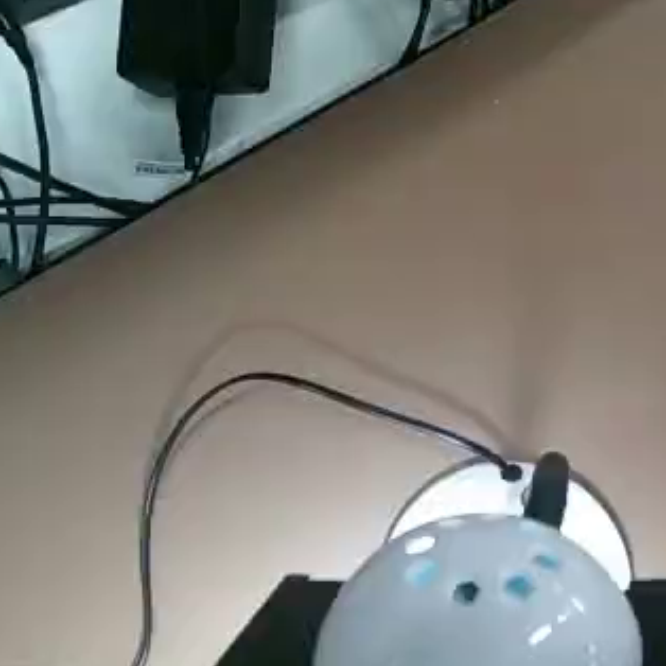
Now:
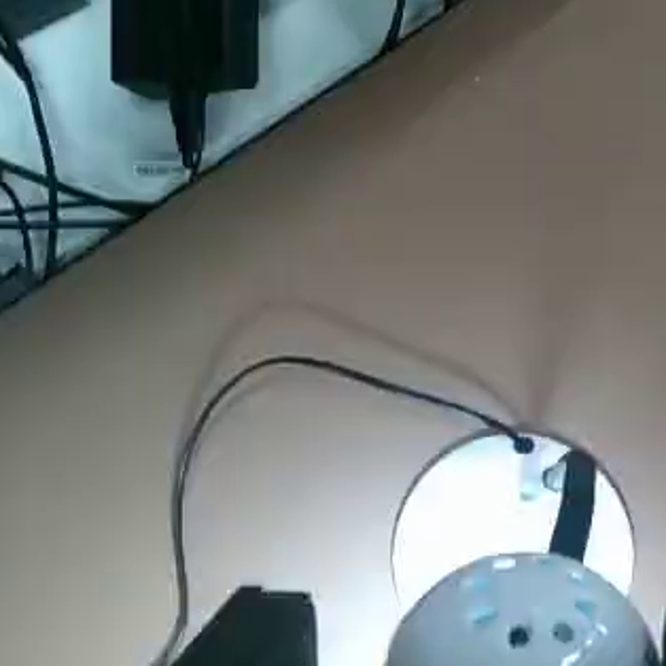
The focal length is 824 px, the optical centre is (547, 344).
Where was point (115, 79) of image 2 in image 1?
[121, 72]
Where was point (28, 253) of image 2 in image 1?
[15, 248]
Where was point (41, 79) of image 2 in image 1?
[43, 67]
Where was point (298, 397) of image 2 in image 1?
[285, 419]
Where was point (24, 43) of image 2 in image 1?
[29, 28]
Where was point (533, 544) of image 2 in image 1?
hidden
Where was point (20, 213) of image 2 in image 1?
[9, 206]
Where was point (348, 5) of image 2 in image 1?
[370, 13]
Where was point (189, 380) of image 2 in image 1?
[173, 393]
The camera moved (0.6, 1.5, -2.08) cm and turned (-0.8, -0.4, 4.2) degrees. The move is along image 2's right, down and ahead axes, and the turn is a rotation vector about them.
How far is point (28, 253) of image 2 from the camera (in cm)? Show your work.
Same point in image 1: (15, 248)
Lens distortion: small
With the camera's turn undone = (15, 248) rotated by (0.8, 0.4, -4.2) degrees = (16, 276)
Shift in y = 276 − 253 = 23 px
Pixels from centre = 276 − 344 = -68 px
Depth = (focal length × move down − pixels from centre × move ahead) / shift = (824 × 1.5 − (-68) × (-2.08)) / 23 = (1236 − 141.44) / 23 = 1094.56 / 23 = 47.6 cm
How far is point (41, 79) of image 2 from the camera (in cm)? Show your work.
Same point in image 1: (43, 67)
Lens distortion: too large to triangulate
Depth by eye ≈ 52.2 cm
